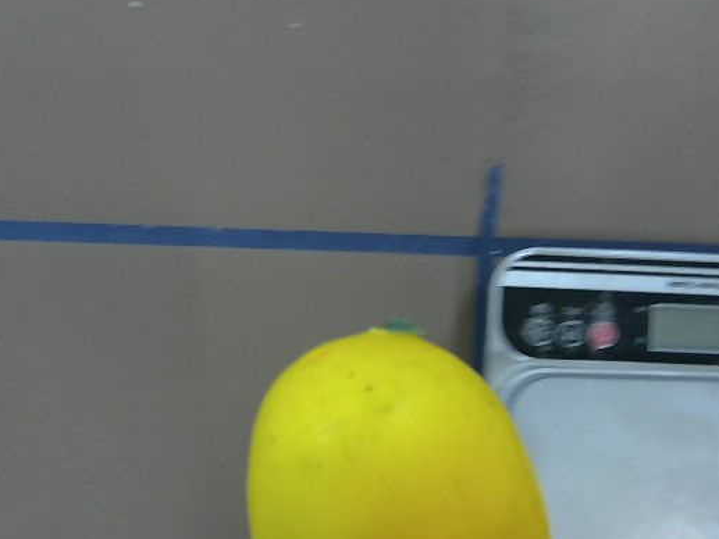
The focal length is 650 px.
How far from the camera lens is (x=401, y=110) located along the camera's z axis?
13.23 inches

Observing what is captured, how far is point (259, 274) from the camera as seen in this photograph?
325mm

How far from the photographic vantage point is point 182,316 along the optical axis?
32.1 cm

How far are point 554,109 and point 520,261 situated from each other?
8.3 centimetres

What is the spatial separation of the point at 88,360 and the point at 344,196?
0.151m

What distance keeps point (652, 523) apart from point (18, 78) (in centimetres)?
37.9

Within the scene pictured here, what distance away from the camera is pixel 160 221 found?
0.324 metres

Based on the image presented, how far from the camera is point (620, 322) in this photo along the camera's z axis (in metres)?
0.319

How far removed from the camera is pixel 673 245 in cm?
33.3

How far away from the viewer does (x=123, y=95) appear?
12.70 inches

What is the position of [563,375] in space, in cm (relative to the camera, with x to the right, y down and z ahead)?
(10.0, 5.2, 31.7)

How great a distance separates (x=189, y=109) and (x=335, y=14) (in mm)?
89

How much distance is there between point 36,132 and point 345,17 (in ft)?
0.540

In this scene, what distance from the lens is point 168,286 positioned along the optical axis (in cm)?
32.1

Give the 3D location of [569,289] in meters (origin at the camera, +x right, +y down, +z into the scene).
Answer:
(0.104, 0.010, 0.321)

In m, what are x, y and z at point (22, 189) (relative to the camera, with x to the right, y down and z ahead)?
(-0.165, -0.039, 0.317)

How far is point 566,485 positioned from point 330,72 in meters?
0.237

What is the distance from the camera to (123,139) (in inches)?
12.68
